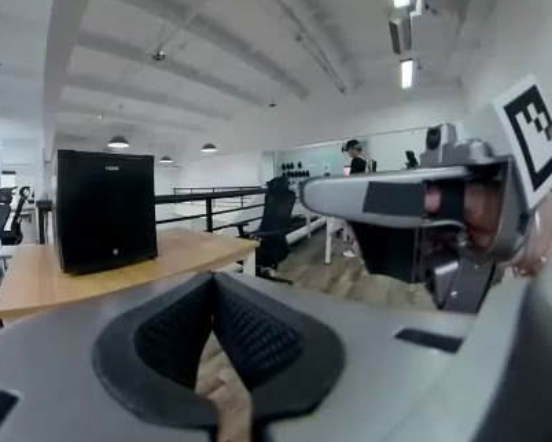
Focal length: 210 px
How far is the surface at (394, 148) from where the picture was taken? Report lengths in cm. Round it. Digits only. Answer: 521
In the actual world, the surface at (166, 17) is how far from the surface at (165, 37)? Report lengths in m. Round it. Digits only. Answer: 0.79
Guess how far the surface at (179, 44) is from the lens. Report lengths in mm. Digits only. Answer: 2582
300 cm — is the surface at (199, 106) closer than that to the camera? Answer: Nope.
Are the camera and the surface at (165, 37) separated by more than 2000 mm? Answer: Yep.
